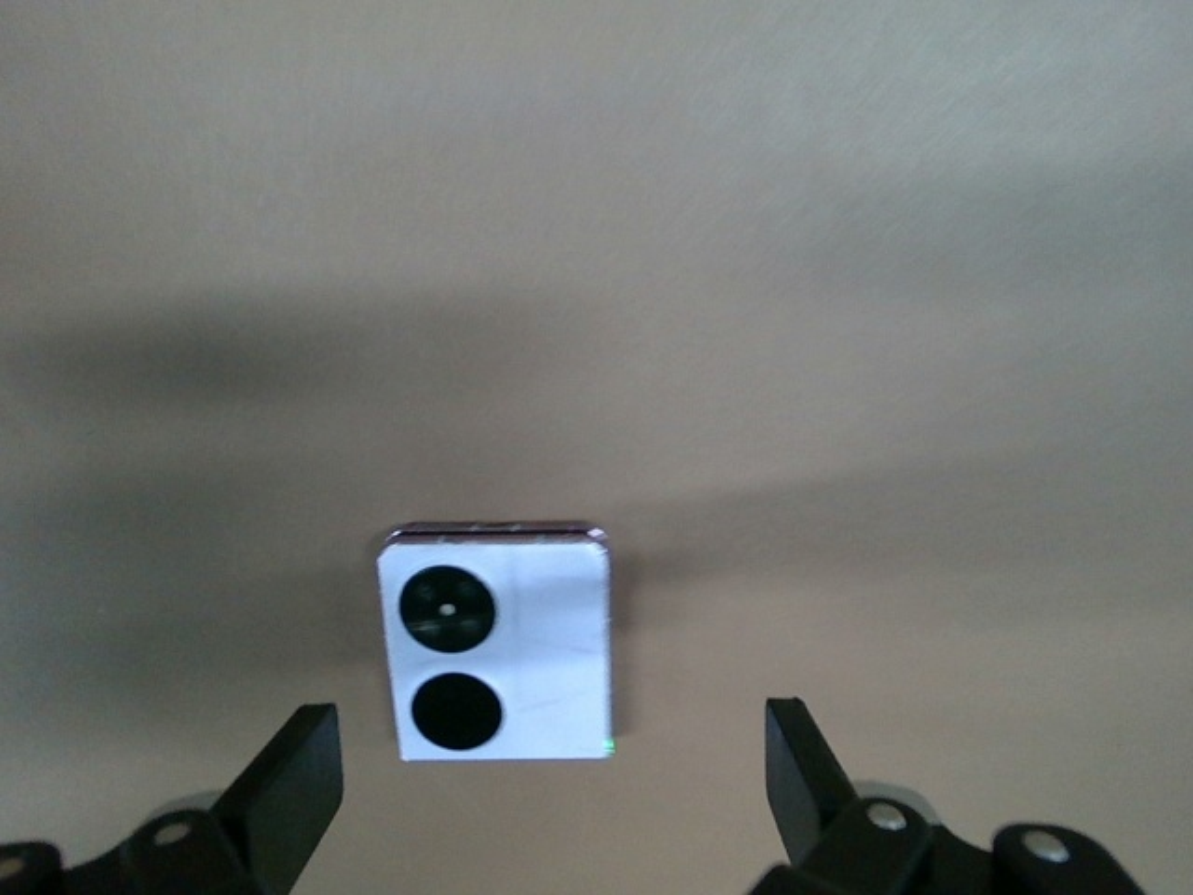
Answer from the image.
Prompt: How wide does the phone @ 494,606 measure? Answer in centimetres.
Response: It measures about 7.2 cm.

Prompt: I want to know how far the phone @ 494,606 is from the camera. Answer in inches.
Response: 9.0 in from the camera.

